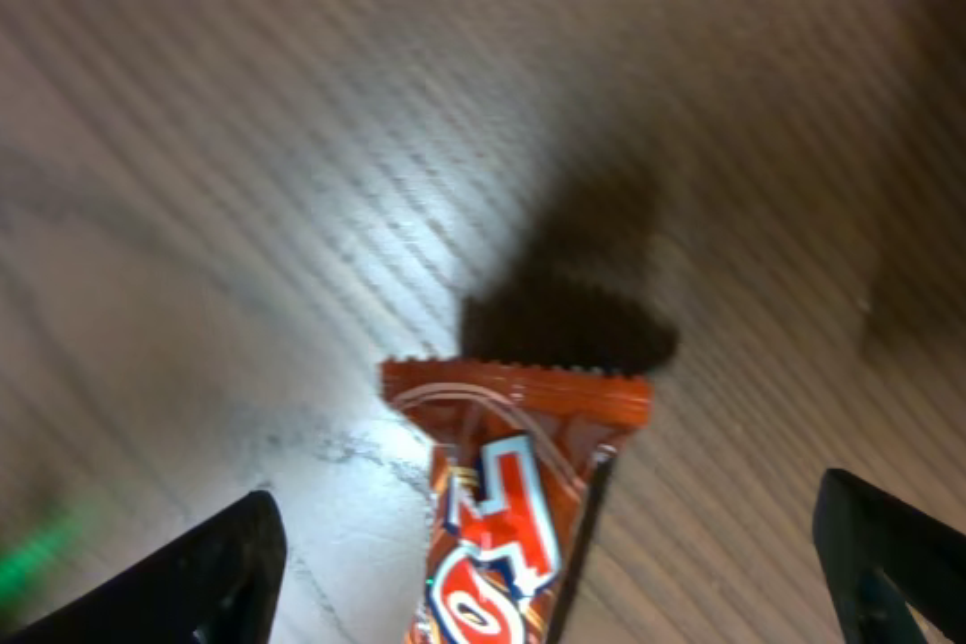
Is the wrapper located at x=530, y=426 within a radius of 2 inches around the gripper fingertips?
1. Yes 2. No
1
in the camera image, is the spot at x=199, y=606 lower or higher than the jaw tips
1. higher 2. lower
2
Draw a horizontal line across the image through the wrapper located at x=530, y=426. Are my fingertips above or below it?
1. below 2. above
1
